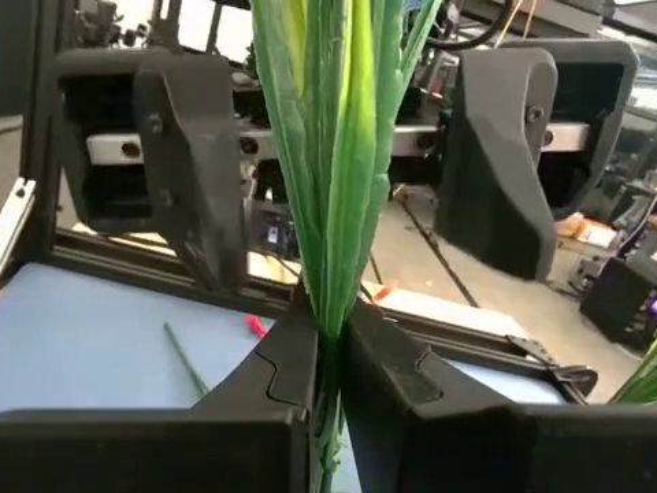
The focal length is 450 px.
1. Which one's nearer, point (355, 418) or point (419, 264)? Tell me briefly.
Point (355, 418), it seems.
2. Is point (95, 300) more than 100 cm from where the picture was taken?
no
3. What's the depth of point (58, 397) in this frame? A rough figure will do. Tell me briefly.
About 36 cm from the camera.
4. nearer the camera? point (392, 400) or point (507, 388)
Tell me briefly.
It's point (392, 400).
